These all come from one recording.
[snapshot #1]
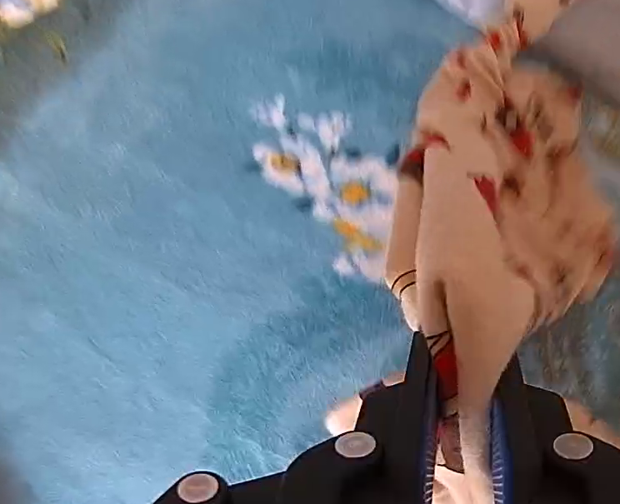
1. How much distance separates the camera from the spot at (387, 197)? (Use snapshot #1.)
The spot at (387, 197) sits 0.42 m from the camera.
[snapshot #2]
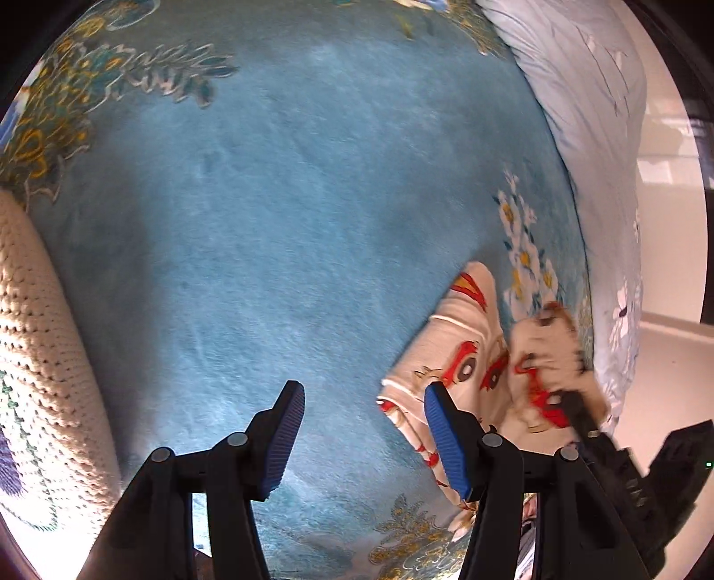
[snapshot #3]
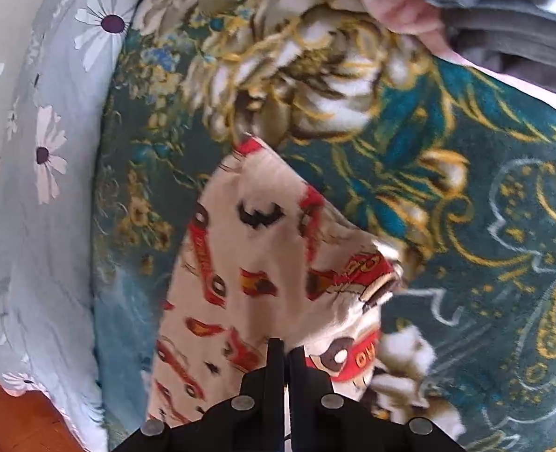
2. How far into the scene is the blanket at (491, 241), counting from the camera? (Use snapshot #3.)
The scene depth at the blanket at (491, 241) is 0.15 m.
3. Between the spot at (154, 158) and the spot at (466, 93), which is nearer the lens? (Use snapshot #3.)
For the spot at (466, 93) versus the spot at (154, 158), closer to the camera is the spot at (466, 93).
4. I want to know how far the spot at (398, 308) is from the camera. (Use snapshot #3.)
The distance from the camera to the spot at (398, 308) is 0.19 m.
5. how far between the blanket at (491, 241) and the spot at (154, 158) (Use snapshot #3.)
In the real scene, the blanket at (491, 241) and the spot at (154, 158) are separated by 0.35 m, point to point.
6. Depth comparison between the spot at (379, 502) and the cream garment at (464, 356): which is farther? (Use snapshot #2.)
Between the spot at (379, 502) and the cream garment at (464, 356), the greater distance from the camera belongs to the spot at (379, 502).
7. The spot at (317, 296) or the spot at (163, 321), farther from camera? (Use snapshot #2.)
In terms of distance to the camera, between the spot at (317, 296) and the spot at (163, 321) the larger belongs to the spot at (317, 296).
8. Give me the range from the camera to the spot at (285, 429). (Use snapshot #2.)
The scene depth at the spot at (285, 429) is 0.09 m.
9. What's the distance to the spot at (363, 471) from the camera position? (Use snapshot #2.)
The spot at (363, 471) appears at a camera distance of 0.21 m.
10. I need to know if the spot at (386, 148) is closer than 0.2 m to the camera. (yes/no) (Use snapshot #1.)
no
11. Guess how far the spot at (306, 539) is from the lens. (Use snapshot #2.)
The spot at (306, 539) sits 0.20 m from the camera.
